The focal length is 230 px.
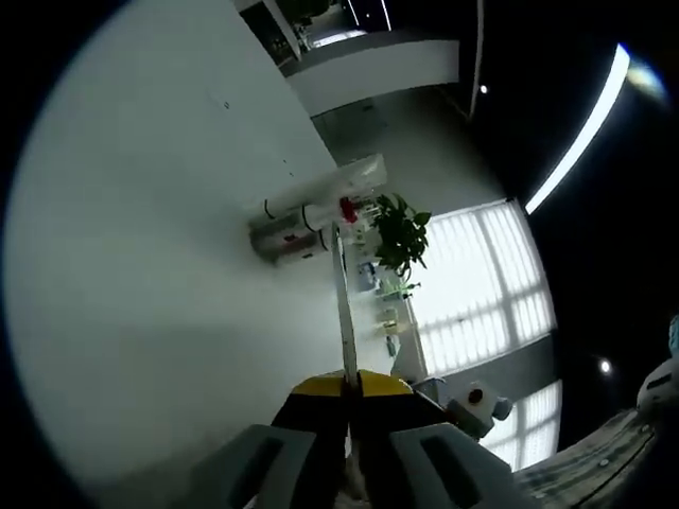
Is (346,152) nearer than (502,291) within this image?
No

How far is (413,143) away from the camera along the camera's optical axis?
2529 millimetres

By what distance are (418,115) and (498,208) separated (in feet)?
5.727

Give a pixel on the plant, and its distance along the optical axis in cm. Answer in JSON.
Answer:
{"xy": [403, 235], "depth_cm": 96.5}

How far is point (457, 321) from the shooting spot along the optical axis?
2136 millimetres

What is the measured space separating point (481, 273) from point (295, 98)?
7.657 ft

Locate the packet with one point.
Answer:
(344, 308)

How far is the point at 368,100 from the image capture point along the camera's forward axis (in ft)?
9.182

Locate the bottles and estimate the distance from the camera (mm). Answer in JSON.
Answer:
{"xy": [302, 225], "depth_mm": 246}

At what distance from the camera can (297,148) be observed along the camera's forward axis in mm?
554

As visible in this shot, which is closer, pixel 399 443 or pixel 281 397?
pixel 399 443

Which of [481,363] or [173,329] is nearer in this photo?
[173,329]

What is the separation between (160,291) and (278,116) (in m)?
0.542

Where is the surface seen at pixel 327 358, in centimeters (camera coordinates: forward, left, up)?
(38.6, 4.1, -16.4)

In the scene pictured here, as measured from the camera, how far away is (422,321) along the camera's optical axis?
2.234 meters

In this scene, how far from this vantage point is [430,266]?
2.320 metres

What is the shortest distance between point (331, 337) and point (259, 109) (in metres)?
0.510

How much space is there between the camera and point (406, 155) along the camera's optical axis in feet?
8.271

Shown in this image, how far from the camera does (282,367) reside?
25.3 cm

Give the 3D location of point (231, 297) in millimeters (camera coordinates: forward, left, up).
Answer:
(208, 122, -29)
